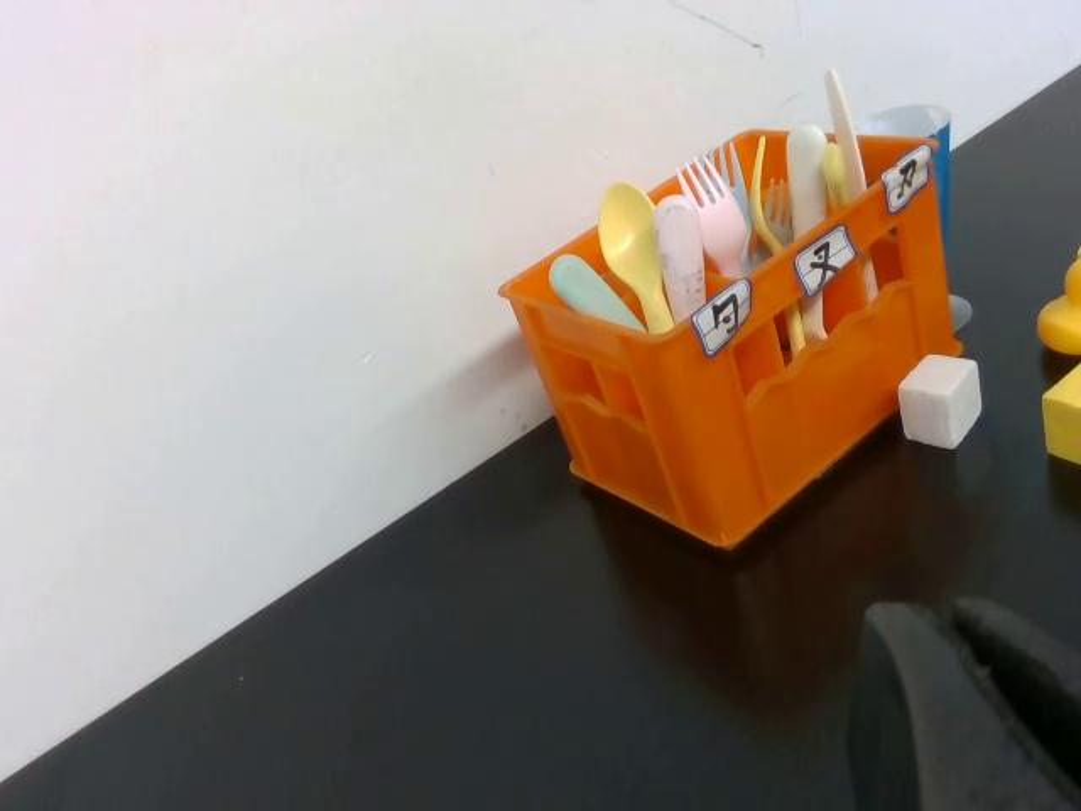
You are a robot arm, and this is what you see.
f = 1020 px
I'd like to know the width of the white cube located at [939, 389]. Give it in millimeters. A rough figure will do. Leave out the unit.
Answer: 40
